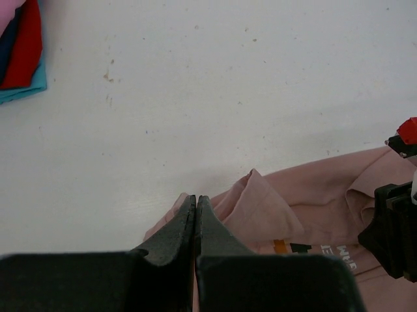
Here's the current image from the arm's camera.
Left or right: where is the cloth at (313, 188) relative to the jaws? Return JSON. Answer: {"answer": "right"}
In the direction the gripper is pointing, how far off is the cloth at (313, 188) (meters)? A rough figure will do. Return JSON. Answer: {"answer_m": 0.13}
